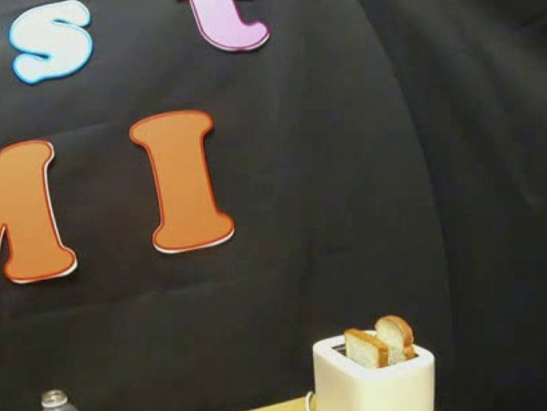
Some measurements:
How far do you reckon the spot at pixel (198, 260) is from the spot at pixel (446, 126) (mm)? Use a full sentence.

The segment joining the spot at pixel (198, 260) and the spot at pixel (446, 126) has a length of 620 mm.

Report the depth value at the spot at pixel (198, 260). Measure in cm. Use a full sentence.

Looking through the camera, the spot at pixel (198, 260) is about 81.6 cm away.

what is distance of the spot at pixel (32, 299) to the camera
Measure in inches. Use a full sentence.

From where the picture was taken, the spot at pixel (32, 299) is about 28.1 in away.

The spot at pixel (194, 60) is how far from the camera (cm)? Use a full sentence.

The distance from the camera to the spot at pixel (194, 60) is 87.2 cm.

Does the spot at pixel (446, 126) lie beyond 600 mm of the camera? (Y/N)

Y

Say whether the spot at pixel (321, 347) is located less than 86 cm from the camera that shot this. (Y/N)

Y

